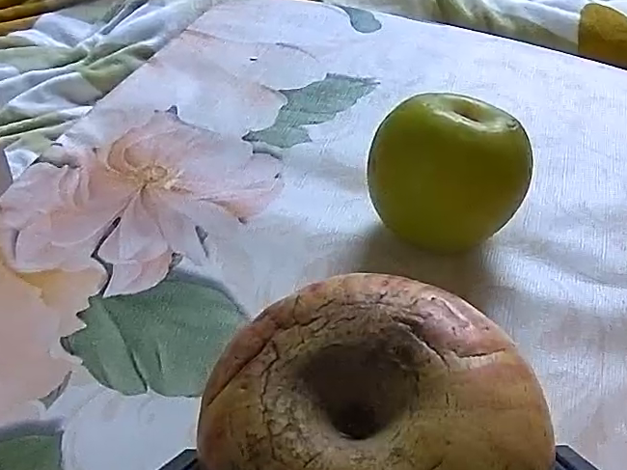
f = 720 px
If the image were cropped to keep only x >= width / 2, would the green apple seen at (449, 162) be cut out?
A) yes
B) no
B) no
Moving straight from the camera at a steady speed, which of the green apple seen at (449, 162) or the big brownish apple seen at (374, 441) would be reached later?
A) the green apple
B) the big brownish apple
A) the green apple
